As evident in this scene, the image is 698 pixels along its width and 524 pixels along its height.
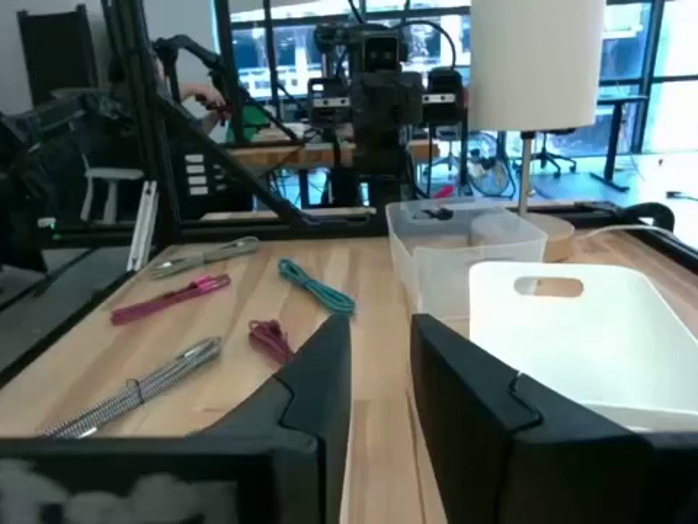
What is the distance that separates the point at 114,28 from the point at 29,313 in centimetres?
243.0

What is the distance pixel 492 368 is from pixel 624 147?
206.84 inches

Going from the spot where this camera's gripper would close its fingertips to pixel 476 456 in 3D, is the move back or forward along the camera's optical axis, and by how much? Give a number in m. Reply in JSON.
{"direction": "back", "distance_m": 0.040}

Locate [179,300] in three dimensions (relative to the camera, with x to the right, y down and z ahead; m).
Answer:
(-0.206, 0.047, 0.574)

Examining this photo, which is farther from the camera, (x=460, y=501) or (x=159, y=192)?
(x=159, y=192)

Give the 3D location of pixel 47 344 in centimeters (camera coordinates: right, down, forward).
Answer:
(-31.6, 8.6, 49.1)

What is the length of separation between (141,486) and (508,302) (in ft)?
1.395

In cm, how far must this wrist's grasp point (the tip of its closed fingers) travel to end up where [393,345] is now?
35.4

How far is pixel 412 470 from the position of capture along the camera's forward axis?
0.314 meters

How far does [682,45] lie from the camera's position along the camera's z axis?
13.419 ft

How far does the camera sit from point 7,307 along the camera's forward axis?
8.657ft

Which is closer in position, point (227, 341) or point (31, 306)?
point (227, 341)

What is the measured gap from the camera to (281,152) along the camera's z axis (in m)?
1.773

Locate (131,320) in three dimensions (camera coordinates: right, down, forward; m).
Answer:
(-0.246, 0.066, 0.532)

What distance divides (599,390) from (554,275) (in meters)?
0.099

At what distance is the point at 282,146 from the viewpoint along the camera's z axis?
183.3 centimetres

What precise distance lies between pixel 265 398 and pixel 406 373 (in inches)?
14.23

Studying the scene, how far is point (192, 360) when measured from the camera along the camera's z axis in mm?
429

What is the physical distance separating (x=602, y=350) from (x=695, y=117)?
500.5 cm

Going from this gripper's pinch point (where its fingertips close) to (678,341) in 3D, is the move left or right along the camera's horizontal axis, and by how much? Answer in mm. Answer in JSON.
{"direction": "right", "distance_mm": 207}

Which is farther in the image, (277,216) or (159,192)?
(277,216)

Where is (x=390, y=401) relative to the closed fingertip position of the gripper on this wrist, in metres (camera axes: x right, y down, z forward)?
(0.024, 0.093, 0.273)

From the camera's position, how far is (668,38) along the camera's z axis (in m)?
4.105

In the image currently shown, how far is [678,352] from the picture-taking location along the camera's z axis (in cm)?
31.0

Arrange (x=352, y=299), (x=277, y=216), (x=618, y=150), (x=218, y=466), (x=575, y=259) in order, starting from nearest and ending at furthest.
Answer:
(x=218, y=466)
(x=352, y=299)
(x=575, y=259)
(x=277, y=216)
(x=618, y=150)

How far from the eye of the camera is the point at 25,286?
2.936 metres

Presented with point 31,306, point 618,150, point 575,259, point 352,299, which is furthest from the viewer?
point 618,150
